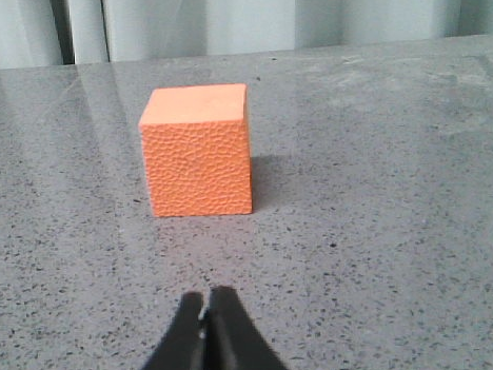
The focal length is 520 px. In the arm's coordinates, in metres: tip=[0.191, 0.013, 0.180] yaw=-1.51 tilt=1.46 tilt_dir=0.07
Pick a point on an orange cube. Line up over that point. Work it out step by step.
Orange cube: pixel (194, 130)
Spot straight below the gripper: below the picture
Gap right in the picture ≈ -0.013 m
Gap up in the picture ≈ 0.172 m
Picture right, in the arm's axes = (cos(yaw), sin(yaw)) = (cos(-1.51), sin(-1.51)) = (0.061, -0.998)
Picture up, in the arm's axes = (-sin(yaw), cos(yaw)) = (0.998, 0.061)
Move = gap right × picture right + gap up × picture up = -0.013 × (0.061, -0.998) + 0.172 × (0.998, 0.061) = (0.171, 0.023) m
Goal = tip + move = (0.191, 0.013) + (0.171, 0.023) = (0.362, 0.036) m
Length of the move = √(0.171² + 0.023²) = 0.173 m
Already lined up (within 0.02 m)? 0.173 ≥ 0.02, so no
